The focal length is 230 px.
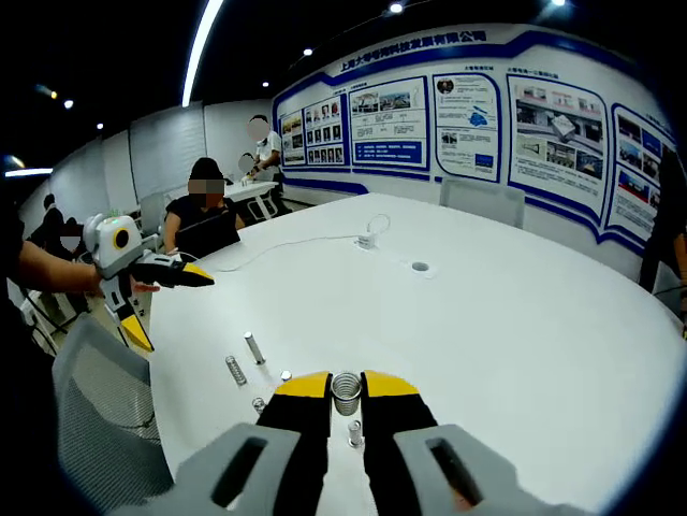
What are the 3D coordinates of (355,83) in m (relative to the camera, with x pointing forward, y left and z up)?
(2.232, -0.106, 2.376)

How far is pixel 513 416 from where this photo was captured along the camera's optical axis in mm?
176

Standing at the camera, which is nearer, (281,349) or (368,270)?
(281,349)

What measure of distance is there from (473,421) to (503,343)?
6.01 inches

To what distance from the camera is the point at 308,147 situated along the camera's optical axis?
138.57 inches

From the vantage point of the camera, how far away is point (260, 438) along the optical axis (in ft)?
0.157

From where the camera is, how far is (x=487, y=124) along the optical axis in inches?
55.83

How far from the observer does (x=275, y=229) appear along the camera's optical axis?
813mm

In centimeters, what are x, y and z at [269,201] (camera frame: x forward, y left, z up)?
(244.7, 90.3, 74.9)

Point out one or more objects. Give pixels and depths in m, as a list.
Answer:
- spring (347, 392): 0.111 m

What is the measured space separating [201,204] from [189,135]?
3.876m

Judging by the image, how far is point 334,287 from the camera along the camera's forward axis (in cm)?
46.1

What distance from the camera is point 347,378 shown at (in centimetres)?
11.4

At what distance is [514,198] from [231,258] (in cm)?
117.9

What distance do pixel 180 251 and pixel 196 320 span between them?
337 mm

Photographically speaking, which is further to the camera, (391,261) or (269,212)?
(269,212)

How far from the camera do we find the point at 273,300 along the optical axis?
43.2cm

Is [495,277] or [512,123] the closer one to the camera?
[495,277]
